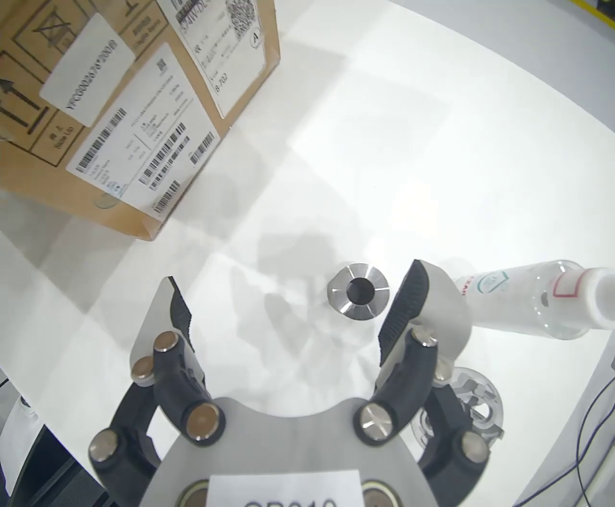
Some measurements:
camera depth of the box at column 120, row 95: 13 cm
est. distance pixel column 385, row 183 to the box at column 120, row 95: 20 cm
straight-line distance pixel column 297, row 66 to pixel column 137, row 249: 25 cm
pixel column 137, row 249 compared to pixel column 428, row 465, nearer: pixel column 428, row 465
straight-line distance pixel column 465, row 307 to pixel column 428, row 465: 5 cm
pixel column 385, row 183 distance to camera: 21 cm
